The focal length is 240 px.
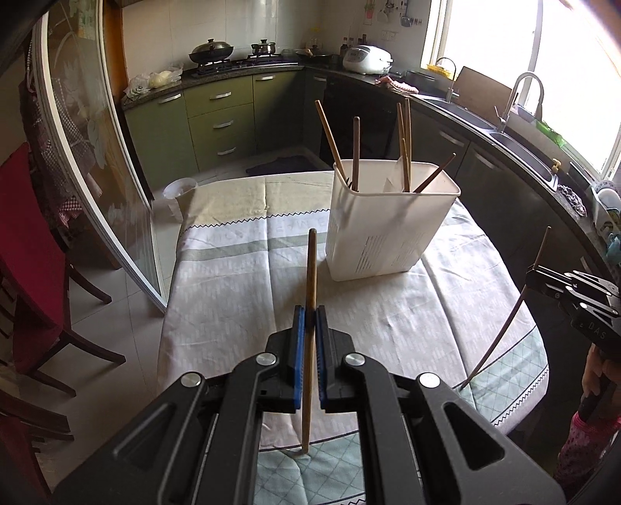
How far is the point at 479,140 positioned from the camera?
2.185 feet

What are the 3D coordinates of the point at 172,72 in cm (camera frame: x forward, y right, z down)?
(109.1, -94.4, -127.2)

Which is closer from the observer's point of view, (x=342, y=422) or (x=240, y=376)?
(x=240, y=376)

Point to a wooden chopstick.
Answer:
(311, 272)

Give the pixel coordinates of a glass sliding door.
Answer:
[97, 155]

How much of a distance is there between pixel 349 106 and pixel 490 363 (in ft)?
4.594

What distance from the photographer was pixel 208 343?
266mm

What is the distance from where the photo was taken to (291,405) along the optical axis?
0.067 meters

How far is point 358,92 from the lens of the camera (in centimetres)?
108.3

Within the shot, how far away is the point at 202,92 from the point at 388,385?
65.68 inches

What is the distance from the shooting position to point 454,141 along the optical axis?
2.510ft

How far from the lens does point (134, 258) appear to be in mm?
791

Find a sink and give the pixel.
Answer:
[516,144]

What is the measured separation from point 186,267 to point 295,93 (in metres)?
1.665

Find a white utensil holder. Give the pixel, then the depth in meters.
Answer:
[388,222], 0.242 meters

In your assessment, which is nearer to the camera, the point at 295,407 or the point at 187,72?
the point at 295,407

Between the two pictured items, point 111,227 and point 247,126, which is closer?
point 111,227

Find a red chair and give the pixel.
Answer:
(31, 264)

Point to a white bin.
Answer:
(179, 190)

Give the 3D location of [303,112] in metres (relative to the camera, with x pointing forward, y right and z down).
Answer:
(1.626, -0.040, -1.110)

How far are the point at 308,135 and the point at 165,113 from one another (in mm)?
1099

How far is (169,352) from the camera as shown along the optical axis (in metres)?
0.250

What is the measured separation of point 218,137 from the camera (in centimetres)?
145.6
